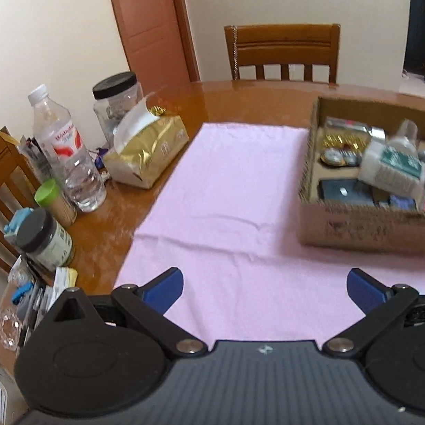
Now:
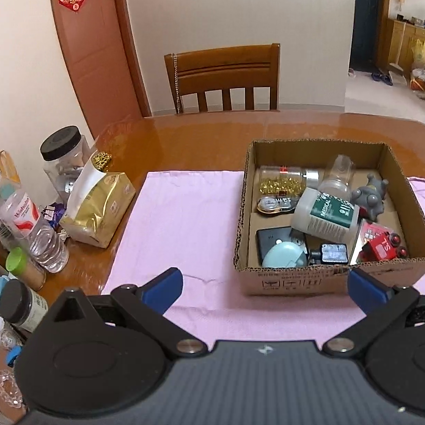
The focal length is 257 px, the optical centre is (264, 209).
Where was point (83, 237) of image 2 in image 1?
[125, 176]
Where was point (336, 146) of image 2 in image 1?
[401, 111]
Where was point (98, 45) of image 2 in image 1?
[153, 23]
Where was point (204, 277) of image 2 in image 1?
[257, 221]
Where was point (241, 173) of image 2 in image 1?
[303, 130]
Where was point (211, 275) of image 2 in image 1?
[265, 219]
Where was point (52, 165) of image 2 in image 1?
[103, 105]
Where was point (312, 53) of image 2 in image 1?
[367, 48]
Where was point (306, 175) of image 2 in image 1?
[372, 133]
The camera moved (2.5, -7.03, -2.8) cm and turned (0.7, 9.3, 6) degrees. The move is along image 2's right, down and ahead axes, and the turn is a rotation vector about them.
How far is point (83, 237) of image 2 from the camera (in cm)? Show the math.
In image 1: (125, 176)
Lens distortion: too large to triangulate
Depth by eye: about 35.7 cm
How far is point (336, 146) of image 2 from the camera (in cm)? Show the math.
In image 1: (401, 111)
Lens distortion: too large to triangulate
Depth by eye: about 43.2 cm
